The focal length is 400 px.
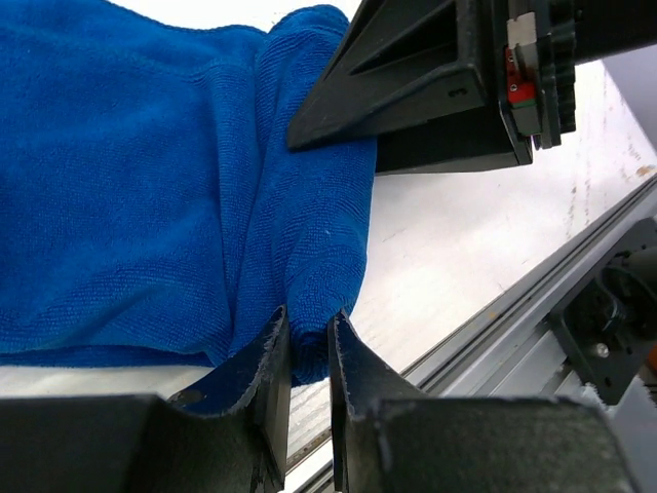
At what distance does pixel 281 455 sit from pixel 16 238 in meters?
0.11

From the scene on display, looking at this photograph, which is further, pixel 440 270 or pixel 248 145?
pixel 440 270

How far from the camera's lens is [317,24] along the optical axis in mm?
170

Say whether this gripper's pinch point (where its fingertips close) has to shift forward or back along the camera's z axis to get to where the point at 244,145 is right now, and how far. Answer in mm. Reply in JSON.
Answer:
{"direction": "forward", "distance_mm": 21}

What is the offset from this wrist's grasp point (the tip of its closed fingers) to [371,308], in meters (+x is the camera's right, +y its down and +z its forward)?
(0.026, 0.005, 0.055)

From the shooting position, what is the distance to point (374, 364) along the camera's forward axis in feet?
0.30

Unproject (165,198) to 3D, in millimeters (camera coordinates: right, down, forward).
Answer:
(-67, -20, 158)

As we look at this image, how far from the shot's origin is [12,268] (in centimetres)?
12.6

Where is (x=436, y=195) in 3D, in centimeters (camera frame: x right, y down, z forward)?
(6.4, -3.4, 25.3)

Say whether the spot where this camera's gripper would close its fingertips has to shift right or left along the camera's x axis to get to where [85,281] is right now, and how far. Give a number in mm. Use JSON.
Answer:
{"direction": "left", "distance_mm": 73}

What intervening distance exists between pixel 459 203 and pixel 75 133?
8.33 inches

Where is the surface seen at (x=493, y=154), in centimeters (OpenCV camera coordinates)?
(6.3, -3.8, 15.9)

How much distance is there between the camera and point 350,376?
8.6cm

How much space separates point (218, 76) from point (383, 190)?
0.11m

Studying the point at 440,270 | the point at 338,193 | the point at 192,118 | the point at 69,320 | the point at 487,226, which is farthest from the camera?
the point at 487,226

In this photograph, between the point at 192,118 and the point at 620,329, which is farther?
the point at 620,329

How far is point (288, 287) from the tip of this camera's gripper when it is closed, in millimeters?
17

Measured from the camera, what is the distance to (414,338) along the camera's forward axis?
0.690 feet

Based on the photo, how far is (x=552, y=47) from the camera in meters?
0.11

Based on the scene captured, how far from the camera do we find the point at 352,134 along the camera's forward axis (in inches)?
5.88

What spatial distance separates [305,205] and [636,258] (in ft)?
0.90

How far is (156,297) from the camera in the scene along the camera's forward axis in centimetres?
13.8

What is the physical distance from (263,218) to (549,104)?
0.346ft

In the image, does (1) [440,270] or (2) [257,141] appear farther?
(1) [440,270]

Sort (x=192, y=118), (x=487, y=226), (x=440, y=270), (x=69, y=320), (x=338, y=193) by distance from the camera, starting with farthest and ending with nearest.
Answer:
(x=487, y=226), (x=440, y=270), (x=192, y=118), (x=338, y=193), (x=69, y=320)

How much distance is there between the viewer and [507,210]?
284 mm

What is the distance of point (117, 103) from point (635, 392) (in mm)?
367
